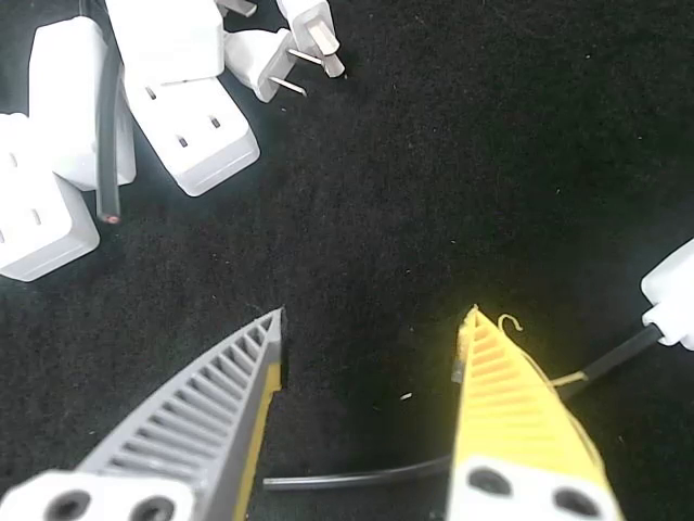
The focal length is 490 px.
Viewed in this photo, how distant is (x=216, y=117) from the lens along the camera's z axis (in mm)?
160

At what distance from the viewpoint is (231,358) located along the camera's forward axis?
0.111 meters

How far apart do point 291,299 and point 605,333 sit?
0.103m

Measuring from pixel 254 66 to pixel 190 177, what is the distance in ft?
0.154

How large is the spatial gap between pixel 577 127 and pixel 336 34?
9.6 cm

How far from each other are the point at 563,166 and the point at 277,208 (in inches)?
4.01

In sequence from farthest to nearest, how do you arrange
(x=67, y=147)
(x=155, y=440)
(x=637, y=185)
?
(x=637, y=185), (x=67, y=147), (x=155, y=440)

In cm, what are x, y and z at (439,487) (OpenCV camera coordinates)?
(3.2, 7.1, 15.0)

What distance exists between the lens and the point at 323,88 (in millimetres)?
185

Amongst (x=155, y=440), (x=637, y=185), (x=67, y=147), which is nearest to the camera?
(x=155, y=440)

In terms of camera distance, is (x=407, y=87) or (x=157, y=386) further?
(x=407, y=87)

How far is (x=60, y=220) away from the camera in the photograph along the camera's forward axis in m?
0.152

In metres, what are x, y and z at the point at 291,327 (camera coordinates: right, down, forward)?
(-0.014, 0.025, 0.163)

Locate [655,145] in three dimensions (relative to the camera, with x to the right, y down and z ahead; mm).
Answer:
(114, -38, 175)

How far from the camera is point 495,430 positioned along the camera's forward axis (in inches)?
3.63

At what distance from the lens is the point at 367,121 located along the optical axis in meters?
0.181

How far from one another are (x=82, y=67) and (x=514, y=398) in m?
0.156

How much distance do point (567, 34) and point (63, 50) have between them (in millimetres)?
178

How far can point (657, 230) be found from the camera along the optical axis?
0.168 metres

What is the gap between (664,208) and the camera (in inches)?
6.68

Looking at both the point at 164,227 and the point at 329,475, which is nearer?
the point at 329,475

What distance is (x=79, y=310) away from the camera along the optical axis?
16.6 centimetres

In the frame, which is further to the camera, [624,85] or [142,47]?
[624,85]
